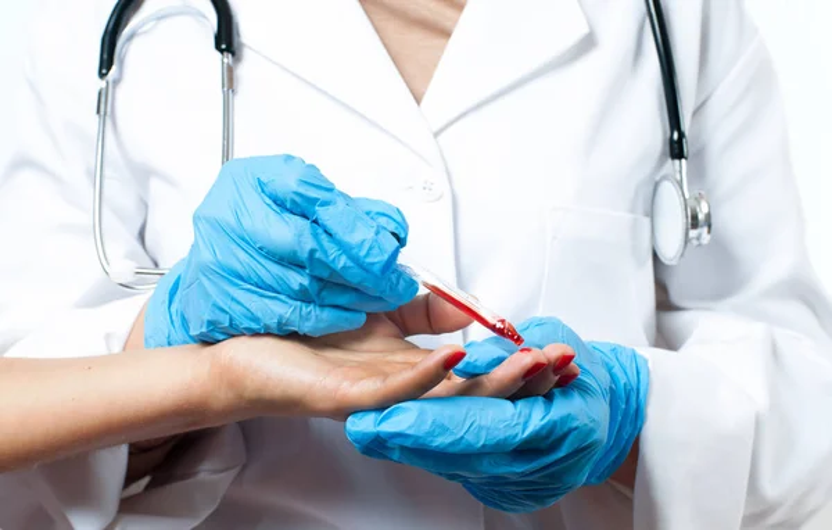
Relative to the blue latex glove located at (520, 429), the surface at (596, 138) is further back by 163 millimeters.
The distance between the lens and the stethoscope chest piece is 756 millimeters.
The glass capillary tube located at (463, 303) has a depth from the camera of 665 millimeters.
From where the picture was taken, the surface at (822, 323) is about 845 millimeters away.
The glass capillary tube located at (463, 303) and the stethoscope chest piece located at (678, 217) sit about 157 millimeters from each other.
Relative to the camera, the surface at (793, 437) sits at a depth of 763 millimeters.
In this image, the depth of the surface at (638, 298) is roughly 799 millimeters.
